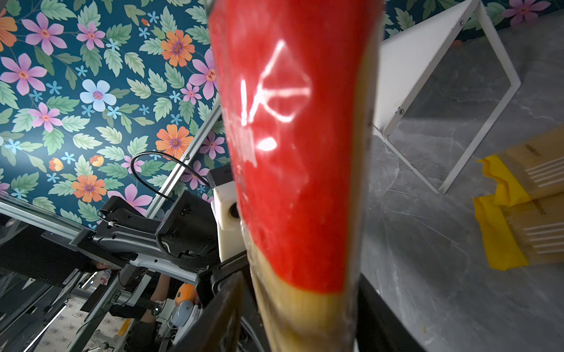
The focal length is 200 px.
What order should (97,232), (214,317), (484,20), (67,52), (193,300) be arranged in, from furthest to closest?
(193,300) → (67,52) → (97,232) → (484,20) → (214,317)

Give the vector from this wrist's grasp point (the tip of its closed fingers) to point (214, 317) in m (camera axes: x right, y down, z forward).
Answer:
(-0.027, -0.002, -0.025)

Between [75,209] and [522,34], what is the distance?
3.985ft

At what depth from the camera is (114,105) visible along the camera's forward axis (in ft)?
2.040

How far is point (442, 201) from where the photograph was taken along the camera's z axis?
12.44 inches

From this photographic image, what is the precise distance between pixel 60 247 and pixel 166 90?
672mm

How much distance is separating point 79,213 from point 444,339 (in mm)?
976

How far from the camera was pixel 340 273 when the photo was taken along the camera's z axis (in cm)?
6.3

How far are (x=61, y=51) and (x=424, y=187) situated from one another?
98.7cm

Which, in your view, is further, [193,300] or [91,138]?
[193,300]

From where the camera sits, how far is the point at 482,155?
304 millimetres

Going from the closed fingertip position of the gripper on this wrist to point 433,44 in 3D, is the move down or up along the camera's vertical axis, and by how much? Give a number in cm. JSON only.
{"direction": "up", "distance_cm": 21.2}

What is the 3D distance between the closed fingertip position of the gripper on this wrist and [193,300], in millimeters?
1034

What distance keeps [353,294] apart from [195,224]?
0.206 meters

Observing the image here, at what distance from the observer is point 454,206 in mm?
299

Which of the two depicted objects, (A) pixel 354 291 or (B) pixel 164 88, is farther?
(B) pixel 164 88

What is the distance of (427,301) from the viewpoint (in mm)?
266

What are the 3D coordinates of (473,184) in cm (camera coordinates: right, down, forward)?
(26.5, 2.1, 29.4)

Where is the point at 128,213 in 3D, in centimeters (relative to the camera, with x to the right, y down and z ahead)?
(-29.4, 7.3, 34.7)

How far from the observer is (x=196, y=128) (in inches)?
27.55

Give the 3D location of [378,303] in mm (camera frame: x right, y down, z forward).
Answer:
(29, 44, 70)

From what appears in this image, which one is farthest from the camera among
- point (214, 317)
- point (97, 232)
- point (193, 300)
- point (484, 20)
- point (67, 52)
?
point (193, 300)

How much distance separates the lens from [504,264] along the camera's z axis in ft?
0.699

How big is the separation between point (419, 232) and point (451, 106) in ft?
0.826

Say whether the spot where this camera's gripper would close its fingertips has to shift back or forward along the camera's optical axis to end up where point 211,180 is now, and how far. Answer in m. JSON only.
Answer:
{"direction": "forward", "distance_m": 0.066}

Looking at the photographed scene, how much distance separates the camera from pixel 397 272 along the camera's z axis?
317 mm
